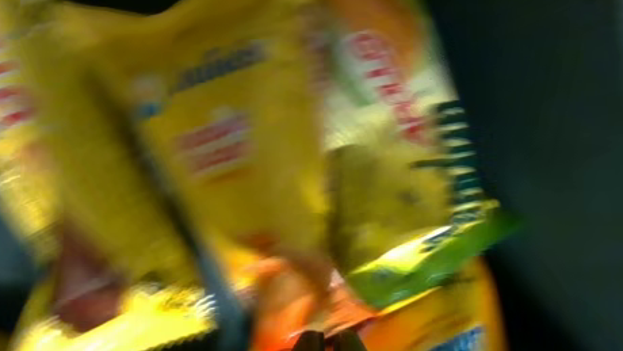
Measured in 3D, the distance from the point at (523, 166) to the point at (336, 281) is 2 inches.
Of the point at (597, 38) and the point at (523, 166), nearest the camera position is the point at (597, 38).
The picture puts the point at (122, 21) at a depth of 4 inches.
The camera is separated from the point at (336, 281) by 4 inches.
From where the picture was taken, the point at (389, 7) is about 4 inches away.
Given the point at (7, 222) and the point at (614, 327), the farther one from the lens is the point at (7, 222).
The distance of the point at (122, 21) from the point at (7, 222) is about 3 inches.
